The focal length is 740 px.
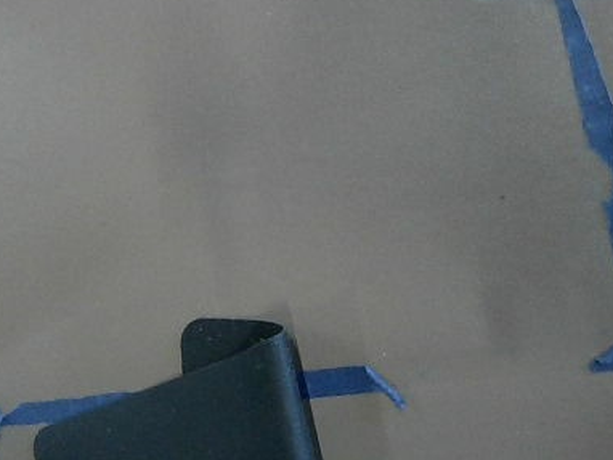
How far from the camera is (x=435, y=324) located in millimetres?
255

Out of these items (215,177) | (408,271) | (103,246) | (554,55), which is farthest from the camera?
(103,246)

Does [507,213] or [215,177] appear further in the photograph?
[215,177]

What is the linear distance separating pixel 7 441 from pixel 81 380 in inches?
2.09

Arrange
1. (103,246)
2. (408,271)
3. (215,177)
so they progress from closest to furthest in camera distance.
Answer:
(408,271)
(215,177)
(103,246)

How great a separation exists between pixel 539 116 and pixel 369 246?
71 millimetres

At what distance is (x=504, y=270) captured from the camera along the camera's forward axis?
0.804 feet

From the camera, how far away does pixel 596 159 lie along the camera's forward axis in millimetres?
232

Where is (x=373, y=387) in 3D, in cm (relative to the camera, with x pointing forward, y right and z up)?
(26.4, 2.3, -5.4)

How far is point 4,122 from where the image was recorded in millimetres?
330

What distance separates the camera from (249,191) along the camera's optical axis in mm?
281

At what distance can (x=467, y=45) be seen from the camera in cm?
24.6

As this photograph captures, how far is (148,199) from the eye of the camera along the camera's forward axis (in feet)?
0.98

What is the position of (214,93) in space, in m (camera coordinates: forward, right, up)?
(0.285, -0.036, 0.053)

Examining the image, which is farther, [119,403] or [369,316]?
[119,403]

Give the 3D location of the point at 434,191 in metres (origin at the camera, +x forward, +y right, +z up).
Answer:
(0.253, 0.043, 0.013)

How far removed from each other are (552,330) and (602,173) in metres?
0.05

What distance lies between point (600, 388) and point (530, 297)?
0.03 metres

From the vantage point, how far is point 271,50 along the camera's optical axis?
27.4 cm

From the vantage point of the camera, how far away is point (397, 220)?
258 millimetres

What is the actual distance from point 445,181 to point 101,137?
0.15 metres

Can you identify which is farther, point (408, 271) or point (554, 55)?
point (408, 271)

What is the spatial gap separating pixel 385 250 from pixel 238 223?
0.06m
